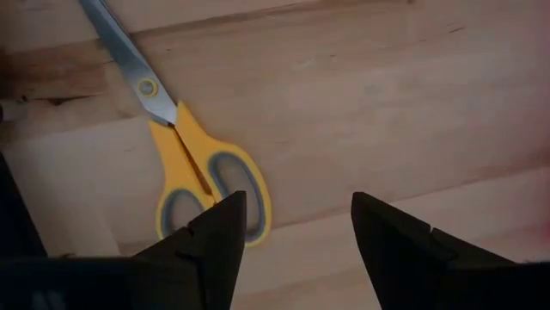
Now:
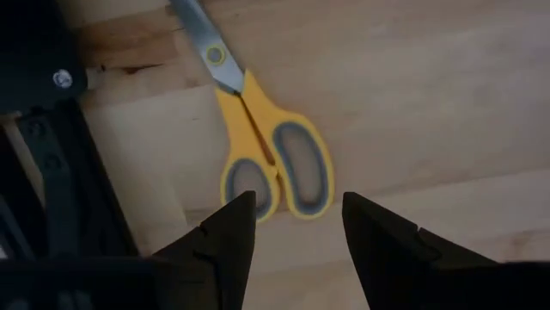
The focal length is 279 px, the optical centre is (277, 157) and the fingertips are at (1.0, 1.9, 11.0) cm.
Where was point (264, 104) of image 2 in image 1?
[198, 135]
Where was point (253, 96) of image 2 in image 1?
[186, 127]
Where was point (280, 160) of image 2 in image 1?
[217, 189]
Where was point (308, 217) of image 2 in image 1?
[248, 244]
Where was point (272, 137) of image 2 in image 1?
[208, 167]
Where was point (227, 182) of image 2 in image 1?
[163, 212]
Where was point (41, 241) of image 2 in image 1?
out of view
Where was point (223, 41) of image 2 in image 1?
[155, 75]
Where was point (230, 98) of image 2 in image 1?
[164, 130]
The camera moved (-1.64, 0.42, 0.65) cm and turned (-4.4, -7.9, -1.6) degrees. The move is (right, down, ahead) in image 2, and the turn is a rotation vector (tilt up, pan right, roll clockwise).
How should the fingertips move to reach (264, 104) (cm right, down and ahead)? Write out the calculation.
Same point in image 1: (198, 135)
Lens distortion: small
Without the rotation = (198, 135) rotated by (4.4, 7.9, 1.6) degrees = (239, 113)
Shift in x = 239 - 264 = -25 px
Pixels from centre = 239 - 277 = -38 px
Depth = (focal length * move right - pixels from centre * move ahead) / shift = (279 * (-1.64) - (-38) * 0.65) / (-25) = (-457.56 - (-24.7)) / (-25) = -432.86 / (-25) = 17.3 cm
Right of the camera = (x - centre x) * depth / focal length = (264 - 277) * 17.3 / 279 = -0.8 cm
Down from the camera = (y - centre y) * depth / focal length = (104 - 157) * 17.3 / 279 = -3.3 cm
From the fingertips = (right, down, depth) - fingertips = (-0.8, -3.3, 17.3) - (1.0, 1.9, 11.0) = (-1.8, -5.2, 6.3) cm
Is that point where the fingertips would close? no
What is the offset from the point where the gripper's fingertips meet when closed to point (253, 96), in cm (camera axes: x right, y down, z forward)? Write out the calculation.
Same point in image 1: (186, 127)
Lens distortion: small
Without the rotation = (186, 127) rotated by (4.4, 7.9, 1.6) degrees = (227, 105)
Shift in x = 227 - 253 = -26 px
Pixels from centre = 227 - 277 = -50 px
Depth = (focal length * move right - pixels from centre * move ahead) / shift = (279 * (-1.64) - (-50) * 0.65) / (-26) = (-457.56 - (-32.5)) / (-26) = -425.06 / (-26) = 16.3 cm
Right of the camera = (x - centre x) * depth / focal length = (253 - 277) * 16.3 / 279 = -1.4 cm
Down from the camera = (y - centre y) * depth / focal length = (96 - 157) * 16.3 / 279 = -3.6 cm
From the fingertips = (right, down, depth) - fingertips = (-1.4, -3.6, 16.3) - (1.0, 1.9, 11.0) = (-2.4, -5.5, 5.3) cm
Is that point where the fingertips would close? no
